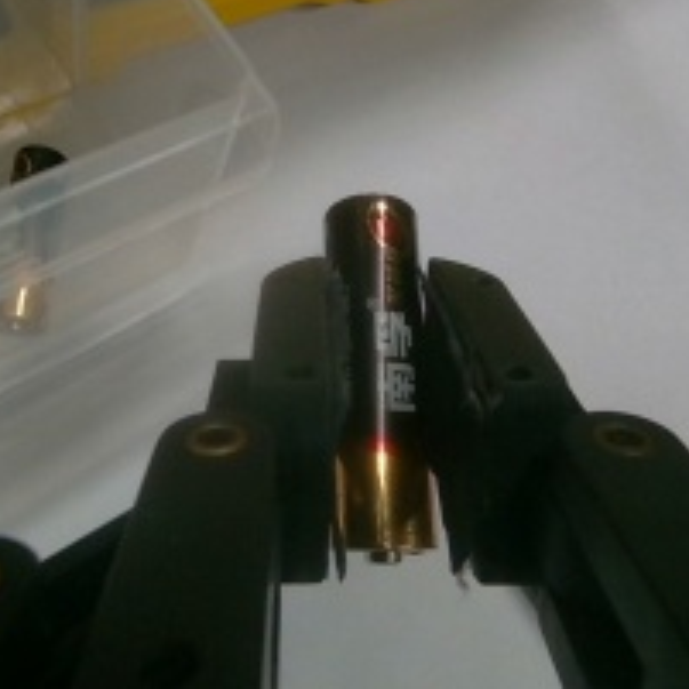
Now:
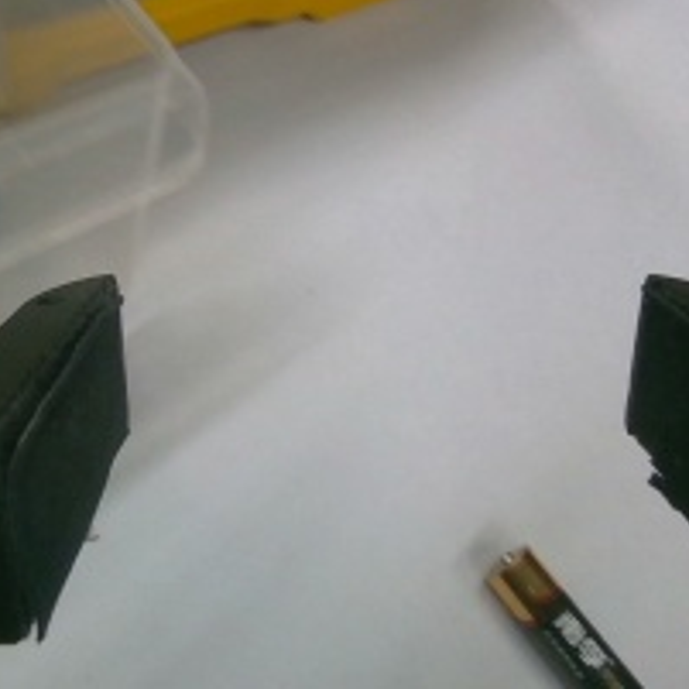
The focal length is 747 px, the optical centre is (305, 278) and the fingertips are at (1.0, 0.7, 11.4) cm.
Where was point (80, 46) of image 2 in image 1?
[147, 25]
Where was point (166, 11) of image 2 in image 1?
out of view
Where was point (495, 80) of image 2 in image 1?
[533, 68]
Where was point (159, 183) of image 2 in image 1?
[229, 188]
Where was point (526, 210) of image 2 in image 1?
[551, 198]
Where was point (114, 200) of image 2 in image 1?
[188, 204]
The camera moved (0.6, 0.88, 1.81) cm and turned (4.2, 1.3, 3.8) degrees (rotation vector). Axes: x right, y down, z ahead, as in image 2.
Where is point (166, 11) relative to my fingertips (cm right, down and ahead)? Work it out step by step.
Match in image 1: out of view, so can't triangulate
Depth ≈ 24.4 cm
Right of the camera = (x − centre x) × depth ÷ focal length = (166 − 305) × 24.4 ÷ 747 = -4.5 cm
Down from the camera = (y − centre y) × depth ÷ focal length = (11 − 278) × 24.4 ÷ 747 = -8.7 cm
From the fingertips = (right, down, depth) − fingertips = (-4.5, -8.7, 24.4) − (1.0, 0.7, 11.4) = (-5.5, -9.4, 13.0) cm
Between the fingers? no
